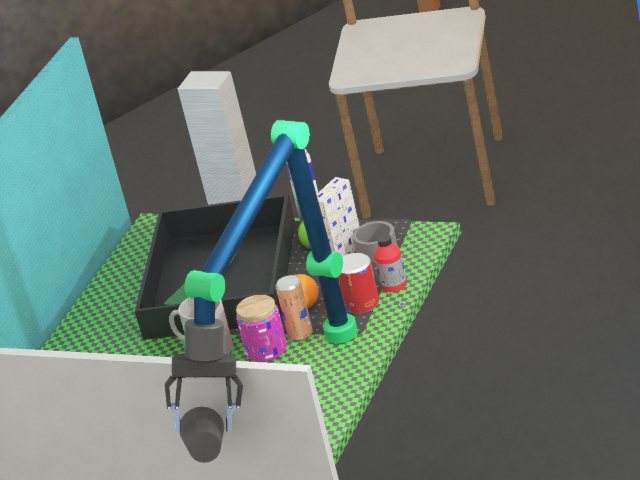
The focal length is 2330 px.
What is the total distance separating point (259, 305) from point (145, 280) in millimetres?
356

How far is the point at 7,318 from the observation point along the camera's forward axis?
4974mm

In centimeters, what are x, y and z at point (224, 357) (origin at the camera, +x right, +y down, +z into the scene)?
(-17.9, 22.1, 437.8)

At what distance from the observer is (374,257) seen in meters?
4.917

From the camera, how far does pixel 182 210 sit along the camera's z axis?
5.255 m

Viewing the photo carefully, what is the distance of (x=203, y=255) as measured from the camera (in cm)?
521.1

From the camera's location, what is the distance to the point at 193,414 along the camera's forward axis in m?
4.436

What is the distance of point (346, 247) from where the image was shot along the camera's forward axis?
5075mm

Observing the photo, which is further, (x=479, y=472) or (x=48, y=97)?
(x=479, y=472)

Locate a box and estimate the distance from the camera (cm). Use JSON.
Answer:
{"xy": [339, 215], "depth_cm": 503.2}

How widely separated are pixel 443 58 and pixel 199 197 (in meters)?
0.994

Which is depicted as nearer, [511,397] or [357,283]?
[357,283]

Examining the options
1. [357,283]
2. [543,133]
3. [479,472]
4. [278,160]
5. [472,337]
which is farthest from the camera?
[543,133]

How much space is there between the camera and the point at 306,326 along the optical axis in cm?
483.9

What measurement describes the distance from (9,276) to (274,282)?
1.868 feet

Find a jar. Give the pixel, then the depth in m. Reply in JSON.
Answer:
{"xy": [261, 328], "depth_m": 4.766}

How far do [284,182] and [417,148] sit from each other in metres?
0.432

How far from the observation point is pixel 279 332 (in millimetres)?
4798

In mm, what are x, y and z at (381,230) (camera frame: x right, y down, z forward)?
(135, -21, 5101)
